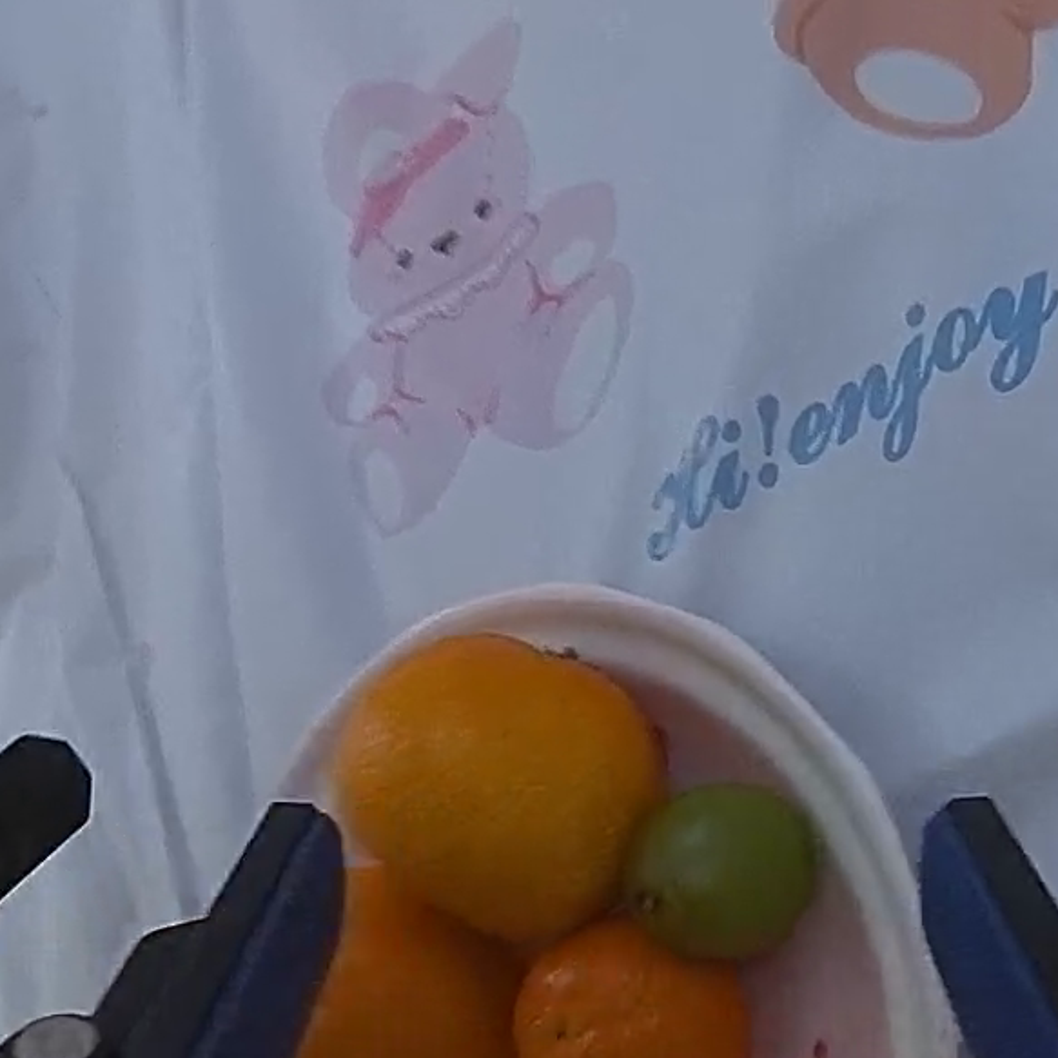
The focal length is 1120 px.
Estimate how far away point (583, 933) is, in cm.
18.9
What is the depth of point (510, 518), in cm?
26.1
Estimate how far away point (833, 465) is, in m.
0.203
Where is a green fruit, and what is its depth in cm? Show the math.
Location: (721, 871)
Edges: (626, 872), (817, 872)
Span in the image = 817 - 626 = 191 px
True span ~ 3.2 cm
Depth = focal length * true span / span in the image = 1120 * 3.2 / 191 = 18.8 cm
